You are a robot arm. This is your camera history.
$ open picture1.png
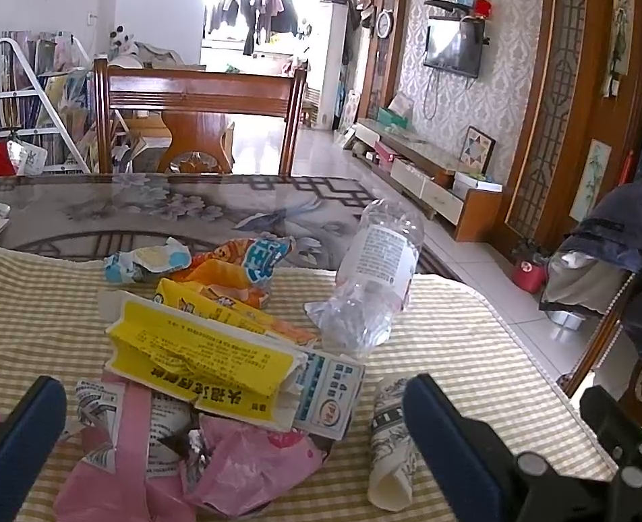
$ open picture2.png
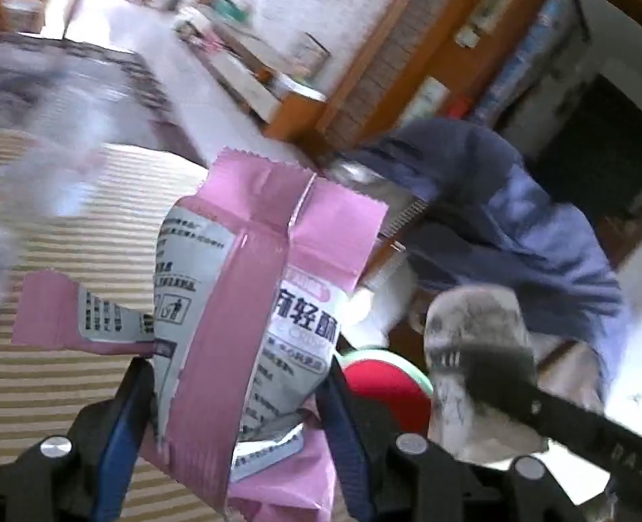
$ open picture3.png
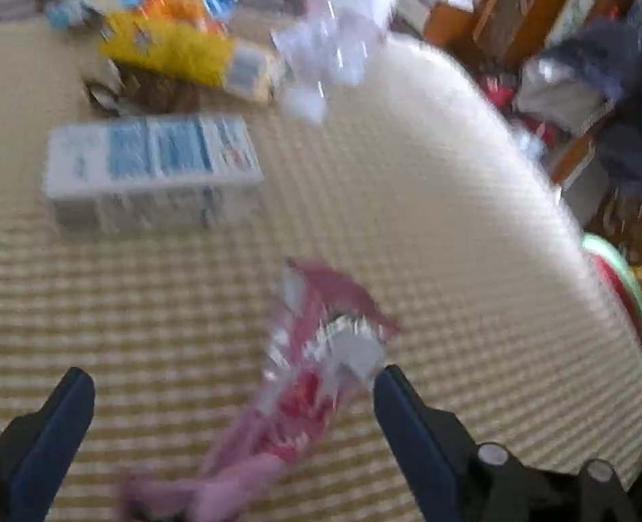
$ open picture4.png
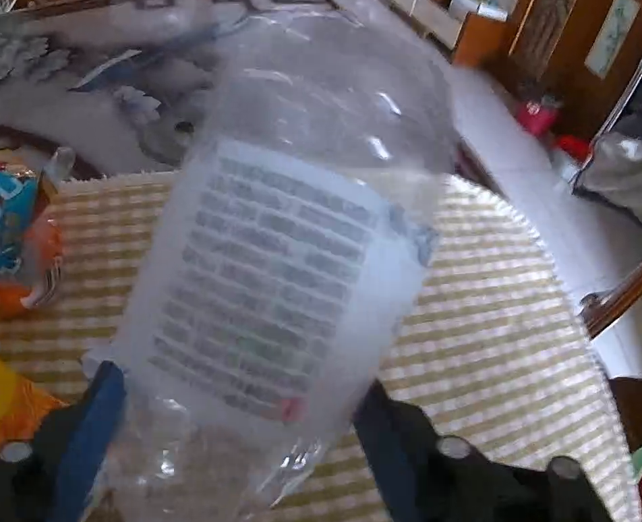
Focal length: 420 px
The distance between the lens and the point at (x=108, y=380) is 3.3 inches.
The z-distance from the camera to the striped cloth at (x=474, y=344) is 7.9 inches.
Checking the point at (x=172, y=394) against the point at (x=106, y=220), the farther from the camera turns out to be the point at (x=106, y=220).
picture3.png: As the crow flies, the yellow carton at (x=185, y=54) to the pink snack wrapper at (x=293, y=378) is 8.5 inches.
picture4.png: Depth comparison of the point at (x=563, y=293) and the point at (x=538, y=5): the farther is the point at (x=538, y=5).
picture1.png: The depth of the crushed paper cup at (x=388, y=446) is 10.3 inches.
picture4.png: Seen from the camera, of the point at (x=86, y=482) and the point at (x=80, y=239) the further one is the point at (x=80, y=239).
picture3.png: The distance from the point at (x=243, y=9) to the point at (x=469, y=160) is 11.4 inches.
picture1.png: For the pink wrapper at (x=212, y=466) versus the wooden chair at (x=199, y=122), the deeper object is the wooden chair.
